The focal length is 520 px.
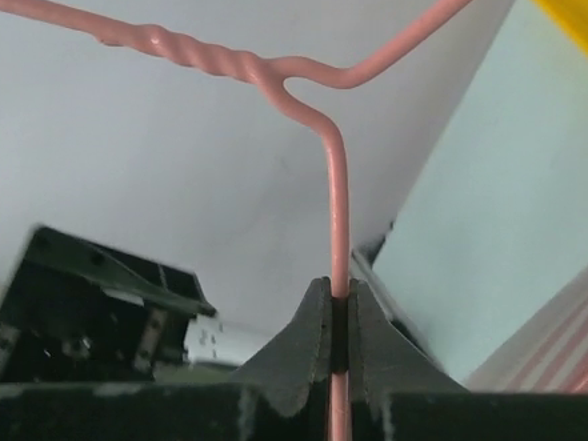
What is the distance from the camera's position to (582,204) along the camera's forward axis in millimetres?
569

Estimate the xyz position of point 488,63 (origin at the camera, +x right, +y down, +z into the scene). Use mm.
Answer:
(306, -248, 790)

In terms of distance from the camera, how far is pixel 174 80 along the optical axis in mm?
779

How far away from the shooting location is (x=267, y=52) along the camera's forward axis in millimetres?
792

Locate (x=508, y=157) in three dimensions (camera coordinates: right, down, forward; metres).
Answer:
(0.298, -0.087, 0.695)

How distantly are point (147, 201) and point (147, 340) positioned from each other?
534mm

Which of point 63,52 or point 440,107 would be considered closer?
point 63,52

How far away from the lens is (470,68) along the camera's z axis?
0.872 meters

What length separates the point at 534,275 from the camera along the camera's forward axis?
23.88 inches

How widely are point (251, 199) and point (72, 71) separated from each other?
322mm

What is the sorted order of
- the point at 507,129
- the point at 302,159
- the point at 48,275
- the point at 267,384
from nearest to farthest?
the point at 267,384 → the point at 48,275 → the point at 507,129 → the point at 302,159

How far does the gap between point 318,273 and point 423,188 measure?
0.265 m

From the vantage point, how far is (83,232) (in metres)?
0.849

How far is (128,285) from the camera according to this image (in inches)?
12.65

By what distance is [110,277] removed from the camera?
32.5 centimetres

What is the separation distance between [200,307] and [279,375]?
0.247 m

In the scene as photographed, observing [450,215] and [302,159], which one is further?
[302,159]
